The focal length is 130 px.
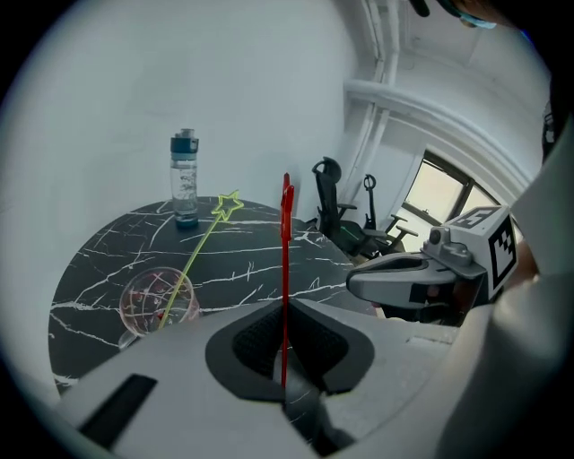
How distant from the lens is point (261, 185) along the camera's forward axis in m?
0.995

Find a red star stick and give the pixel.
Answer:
(287, 261)

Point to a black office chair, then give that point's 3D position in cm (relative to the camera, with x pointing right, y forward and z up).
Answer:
[335, 212], at (36.8, 96.5, 14.3)

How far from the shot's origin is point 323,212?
3.806 feet

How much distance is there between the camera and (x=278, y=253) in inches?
14.26

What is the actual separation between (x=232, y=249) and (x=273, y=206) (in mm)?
952

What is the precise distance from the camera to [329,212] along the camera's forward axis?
1.045 meters

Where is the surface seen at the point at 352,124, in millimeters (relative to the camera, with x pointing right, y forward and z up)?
(908, 1450, 1464)

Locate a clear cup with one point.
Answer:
[160,300]

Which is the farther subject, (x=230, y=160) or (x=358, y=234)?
(x=358, y=234)

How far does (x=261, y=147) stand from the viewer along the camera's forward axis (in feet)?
2.663

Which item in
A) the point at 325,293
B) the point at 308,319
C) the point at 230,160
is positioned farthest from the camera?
the point at 230,160

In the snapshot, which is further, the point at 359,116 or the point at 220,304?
the point at 359,116

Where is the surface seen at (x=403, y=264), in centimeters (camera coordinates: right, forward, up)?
(14.0, 13.0, -4.1)

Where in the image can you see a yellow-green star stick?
(197, 248)

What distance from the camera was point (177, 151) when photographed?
0.769 feet

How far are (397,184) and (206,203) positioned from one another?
2.131m

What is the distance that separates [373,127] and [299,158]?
1.176 m

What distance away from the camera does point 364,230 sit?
3.265 feet

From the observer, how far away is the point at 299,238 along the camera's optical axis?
458 mm

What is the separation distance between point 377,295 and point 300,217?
5.750 ft

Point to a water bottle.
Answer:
[184, 190]
